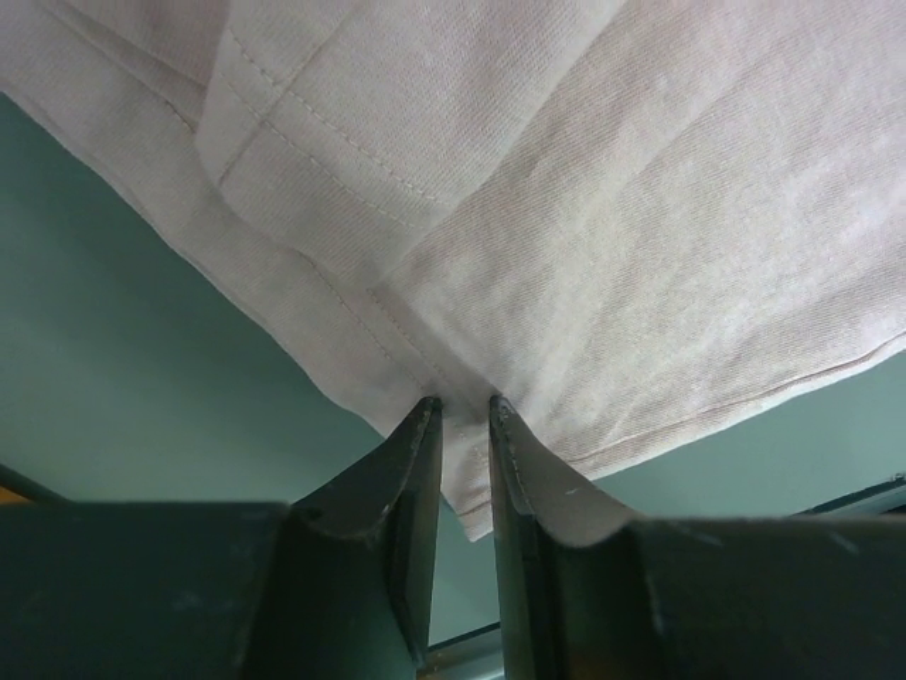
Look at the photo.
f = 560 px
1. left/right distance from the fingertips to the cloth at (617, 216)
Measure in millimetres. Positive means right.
33
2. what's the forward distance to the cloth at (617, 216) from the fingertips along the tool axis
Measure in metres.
0.016
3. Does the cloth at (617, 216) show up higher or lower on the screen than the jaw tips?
higher
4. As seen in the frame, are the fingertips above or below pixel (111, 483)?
above
